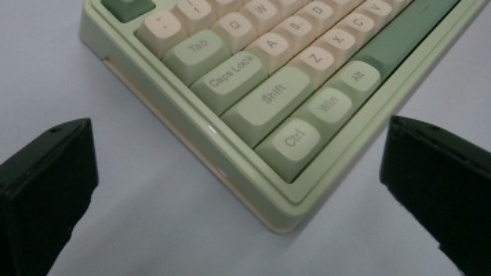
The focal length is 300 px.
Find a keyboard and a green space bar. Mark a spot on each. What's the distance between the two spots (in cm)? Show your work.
Keyboard: pixel (272, 43), depth ≈ 13.8 cm
Green space bar: pixel (384, 51), depth ≈ 14.3 cm
Gap in the image plane ≈ 5.5 cm
Depth gap = 14.3 - 13.8 = 0.5 cm
Distance = √(gap in the image plane² + depth gap²) = √(5.5² + 0.5²) = 5.5 cm
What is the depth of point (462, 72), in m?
0.177
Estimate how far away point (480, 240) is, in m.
0.062
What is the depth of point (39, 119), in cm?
14.3
